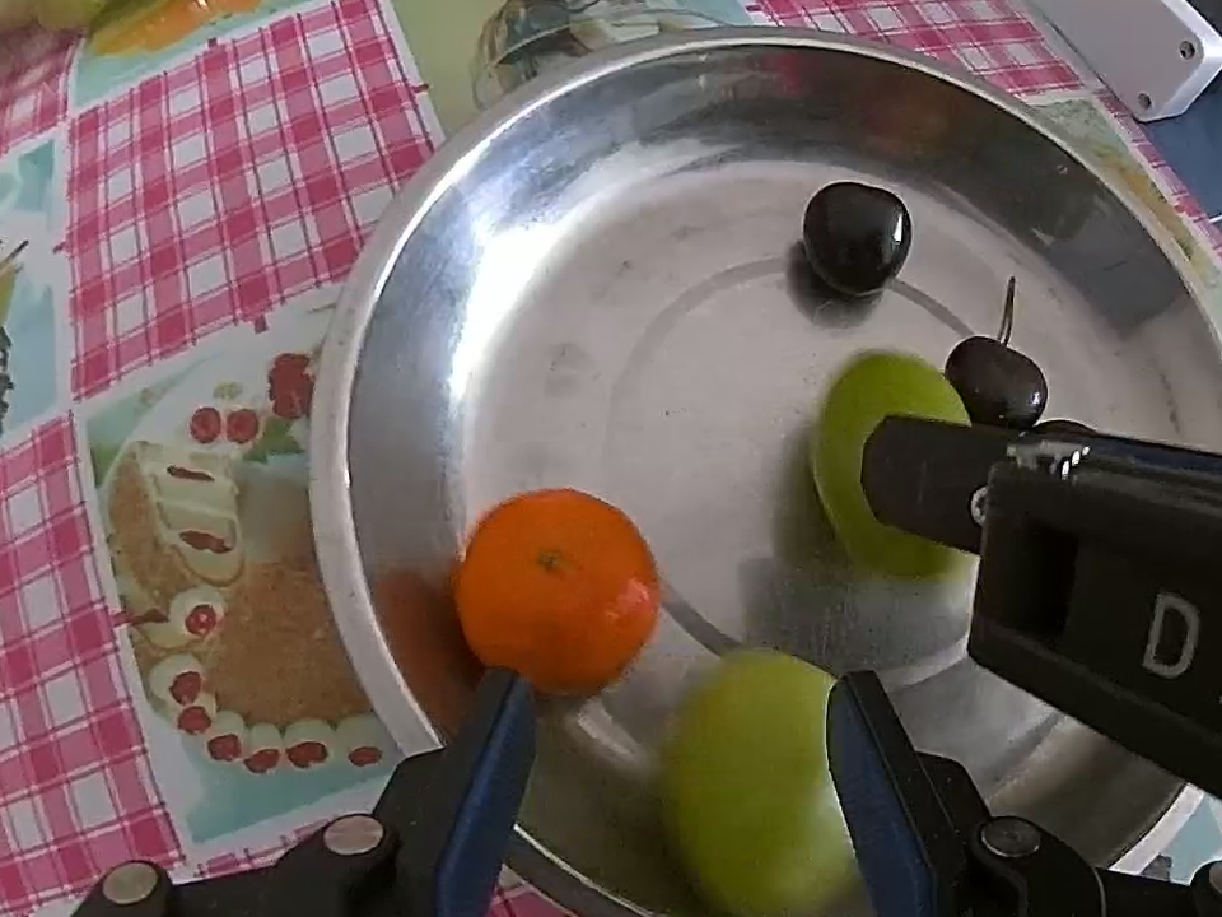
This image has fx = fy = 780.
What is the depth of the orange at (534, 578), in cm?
14.6
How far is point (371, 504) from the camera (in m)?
0.146
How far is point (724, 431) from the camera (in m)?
0.189
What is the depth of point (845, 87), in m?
0.202
